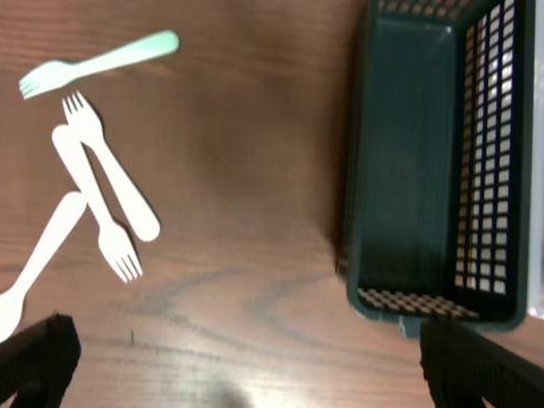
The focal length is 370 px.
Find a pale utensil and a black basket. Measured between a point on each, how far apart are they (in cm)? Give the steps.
Pale utensil: at (56, 73), depth ≈ 35.5 cm
Black basket: at (434, 260), depth ≈ 34.4 cm
Difference in the image plane ≈ 40.4 cm
Depth difference = 35.5 - 34.4 = 1.1 cm
Total distance = √(difference in the image plane² + depth difference²) = √(40.4² + 1.1²) = 40.4 cm
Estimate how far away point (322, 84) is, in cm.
36.1
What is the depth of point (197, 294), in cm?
33.9
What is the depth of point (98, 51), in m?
0.360
